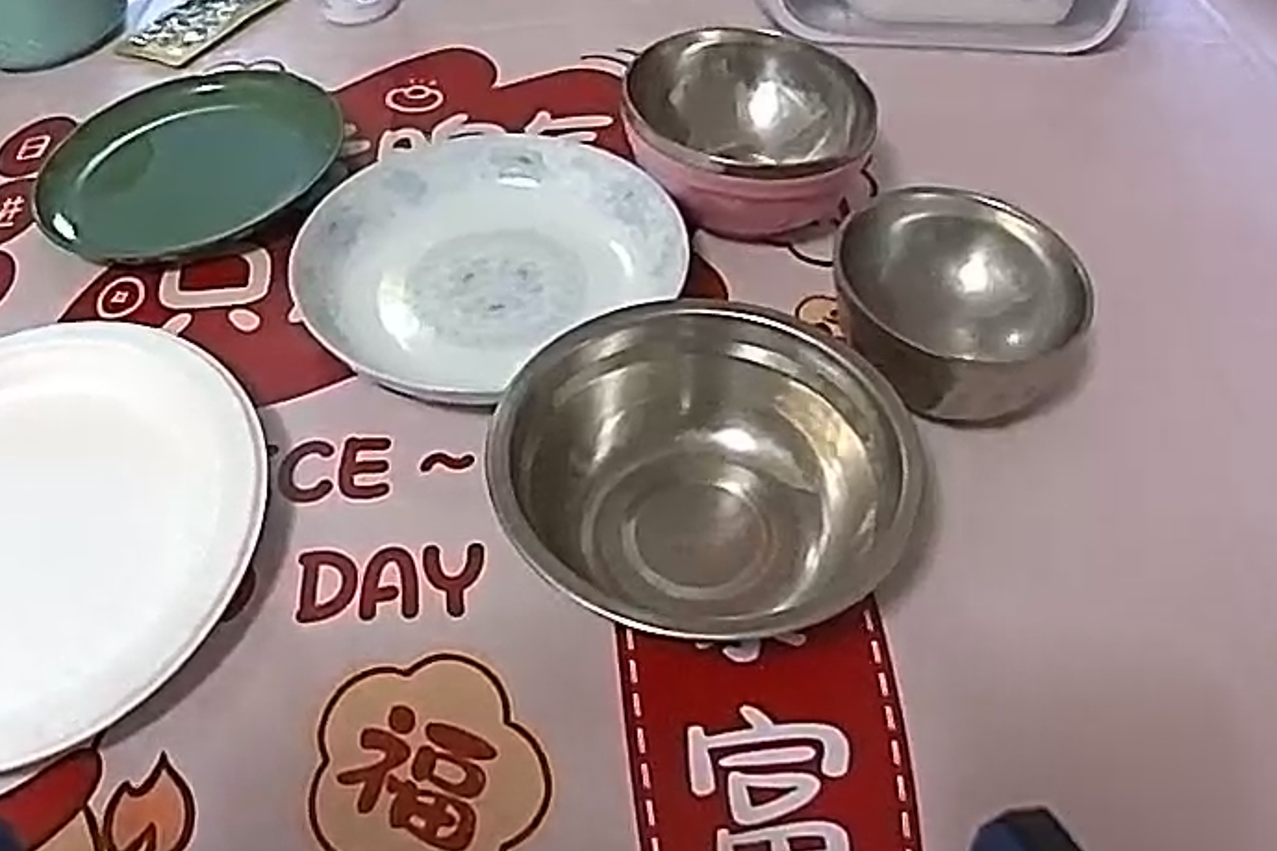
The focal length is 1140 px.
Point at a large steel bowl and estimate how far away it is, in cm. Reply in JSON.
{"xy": [707, 468], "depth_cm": 43.8}
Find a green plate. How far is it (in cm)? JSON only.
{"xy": [189, 165], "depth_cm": 59.9}
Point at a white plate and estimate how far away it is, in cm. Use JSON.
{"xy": [19, 547], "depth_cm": 44.3}
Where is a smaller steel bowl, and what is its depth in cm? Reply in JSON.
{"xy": [962, 297], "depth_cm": 44.9}
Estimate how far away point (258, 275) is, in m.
0.543
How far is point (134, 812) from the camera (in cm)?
36.8
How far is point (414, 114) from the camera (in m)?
0.624
